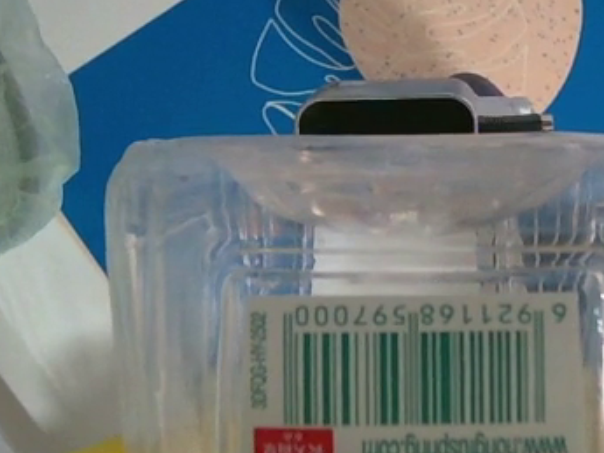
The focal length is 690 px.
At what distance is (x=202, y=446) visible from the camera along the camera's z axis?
6.6 centimetres

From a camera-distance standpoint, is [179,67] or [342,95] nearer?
[342,95]

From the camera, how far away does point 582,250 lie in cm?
6.4

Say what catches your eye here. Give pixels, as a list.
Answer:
- clear square bottle (407, 371)

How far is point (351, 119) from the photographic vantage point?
0.161 meters

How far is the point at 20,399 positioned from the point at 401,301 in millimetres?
739

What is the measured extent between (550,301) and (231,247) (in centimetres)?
3.1

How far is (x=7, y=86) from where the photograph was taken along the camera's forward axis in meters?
0.332

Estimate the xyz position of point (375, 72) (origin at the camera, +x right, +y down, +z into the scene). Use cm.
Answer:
(7.2, -15.0, 66.0)

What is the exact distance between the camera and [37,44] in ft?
1.153

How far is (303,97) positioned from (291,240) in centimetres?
61.2

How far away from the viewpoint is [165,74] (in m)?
0.674

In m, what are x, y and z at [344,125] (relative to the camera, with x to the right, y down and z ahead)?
(0.010, -0.024, 0.162)

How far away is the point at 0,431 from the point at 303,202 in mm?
683

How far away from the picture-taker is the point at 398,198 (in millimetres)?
67

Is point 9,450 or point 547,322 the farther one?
point 9,450

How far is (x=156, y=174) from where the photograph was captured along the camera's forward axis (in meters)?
0.071

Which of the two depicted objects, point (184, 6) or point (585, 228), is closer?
point (585, 228)
